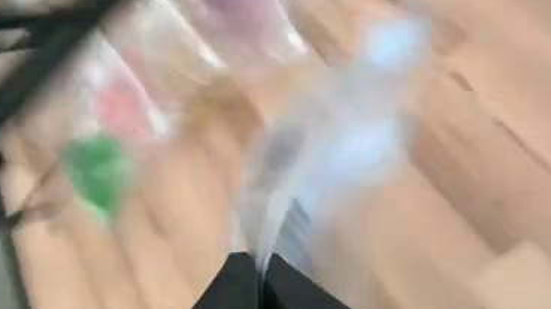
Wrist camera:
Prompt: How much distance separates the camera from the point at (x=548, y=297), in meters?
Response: about 0.287 m

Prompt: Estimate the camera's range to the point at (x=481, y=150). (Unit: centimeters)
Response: about 33.2 cm

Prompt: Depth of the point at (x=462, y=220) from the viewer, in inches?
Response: about 12.7 in

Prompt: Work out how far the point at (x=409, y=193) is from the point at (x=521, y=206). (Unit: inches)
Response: about 2.6 in

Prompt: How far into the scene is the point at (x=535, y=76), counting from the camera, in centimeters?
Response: about 33.4 cm

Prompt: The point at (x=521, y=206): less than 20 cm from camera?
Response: no

